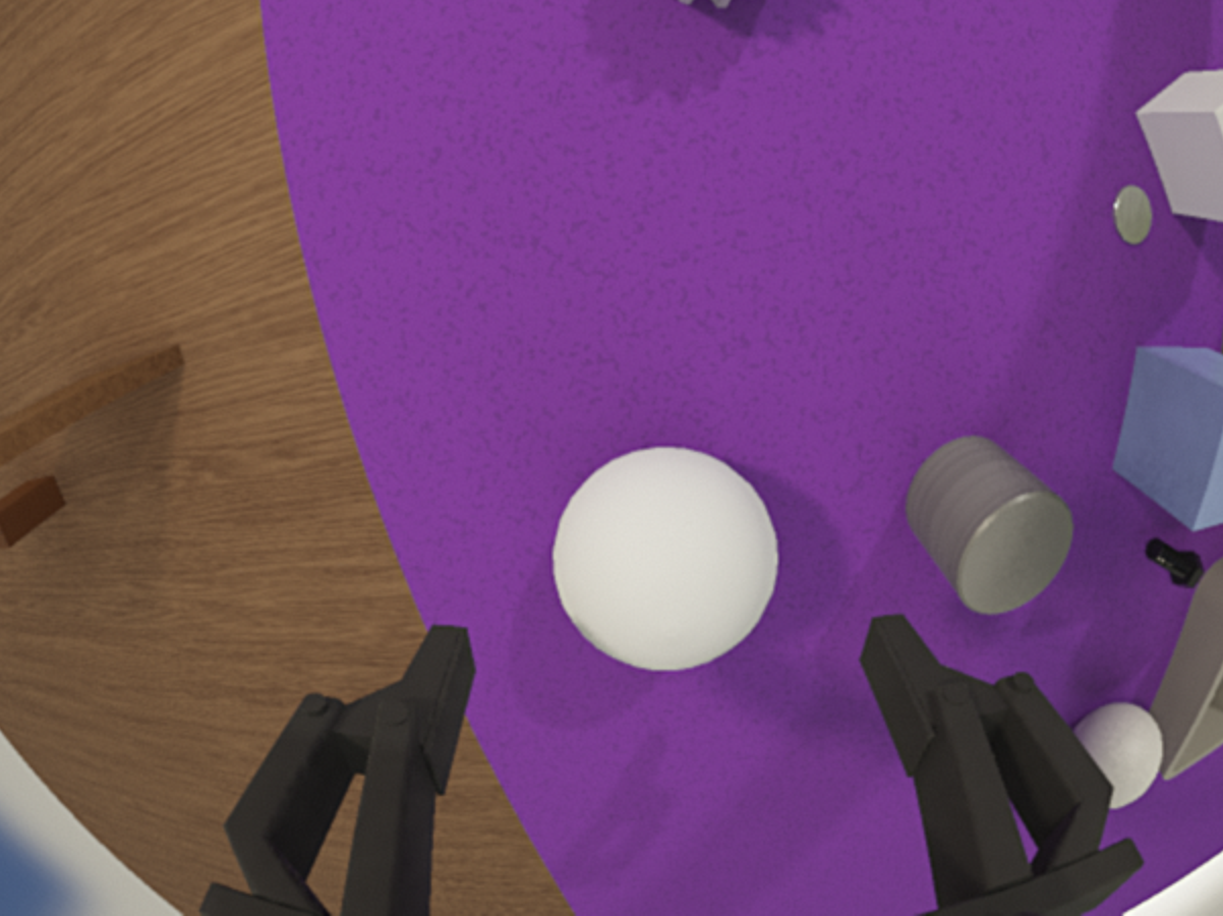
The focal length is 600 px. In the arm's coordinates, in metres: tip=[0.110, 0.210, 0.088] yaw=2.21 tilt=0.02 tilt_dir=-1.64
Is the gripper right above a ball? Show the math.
Ball: at (666, 558)
Spot straight below the gripper: (670, 611)
Error right in the picture ≈ -0.001 m
Error up in the picture ≈ 0.011 m
Picture right, in the arm's axes = (cos(yaw), sin(yaw)) = (cos(2.21), sin(2.21)) = (-0.597, 0.803)
Picture up, in the arm's axes = (-sin(yaw), cos(yaw)) = (-0.803, -0.597)
Move = error right × picture right + error up × picture up = -0.001 × (-0.597, 0.803) + 0.011 × (-0.803, -0.597) = (-0.008, -0.007) m
New position = tip + move = (0.110, 0.210) + (-0.008, -0.007) = (0.102, 0.203) m
Length of the move = √((-0.008)² + (-0.007)²) = 0.011 m
Lined up (within 0.02 m)? 0.011 < 0.02, so yes
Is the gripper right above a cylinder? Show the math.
Cylinder: at (987, 524)
Spot straight below the gripper: (670, 611)
Error right in the picture ≈ 0.084 m
Error up in the picture ≈ 0.009 m
Picture right, in the arm's axes = (cos(yaw), sin(yaw)) = (cos(2.21), sin(2.21)) = (-0.597, 0.803)
Picture up, in the arm's axes = (-sin(yaw), cos(yaw)) = (-0.803, -0.597)
Move = error right × picture right + error up × picture up = 0.084 × (-0.597, 0.803) + 0.009 × (-0.803, -0.597) = (-0.057, 0.062) m
New position = tip + move = (0.110, 0.210) + (-0.057, 0.062) = (0.053, 0.272) m
Length of the move = √((-0.057)² + 0.062²) = 0.084 m
Lined up (within 0.02 m)? 0.084 ≥ 0.02, so no
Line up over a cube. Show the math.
Cube: at (1205, 147)
Spot straight below the gripper: (670, 611)
Error right in the picture ≈ 0.163 m
Error up in the picture ≈ 0.119 m
Picture right, in the arm's axes = (cos(yaw), sin(yaw)) = (cos(2.21), sin(2.21)) = (-0.597, 0.803)
Picture up, in the arm's axes = (-sin(yaw), cos(yaw)) = (-0.803, -0.597)
Move = error right × picture right + error up × picture up = 0.163 × (-0.597, 0.803) + 0.119 × (-0.803, -0.597) = (-0.193, 0.060) m
New position = tip + move = (0.110, 0.210) + (-0.193, 0.060) = (-0.083, 0.270) m
Length of the move = √((-0.193)² + 0.060²) = 0.202 m
Lined up before moving (within 0.02 m)? 0.202 ≥ 0.02, so no
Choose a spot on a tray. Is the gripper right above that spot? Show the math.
Tray: at (1207, 660)
Spot straight below the gripper: (670, 611)
Error right in the picture ≈ 0.288 m
Error up in the picture ≈ -0.098 m
Picture right, in the arm's axes = (cos(yaw), sin(yaw)) = (cos(2.21), sin(2.21)) = (-0.597, 0.803)
Picture up, in the arm's axes = (-sin(yaw), cos(yaw)) = (-0.803, -0.597)
Move = error right × picture right + error up × picture up = 0.288 × (-0.597, 0.803) + (-0.098) × (-0.803, -0.597) = (-0.093, 0.290) m
New position = tip + move = (0.110, 0.210) + (-0.093, 0.290) = (0.017, 0.500) m
Length of the move = √((-0.093)² + 0.290²) = 0.305 m
Lined up (within 0.02 m)? 0.305 ≥ 0.02, so no
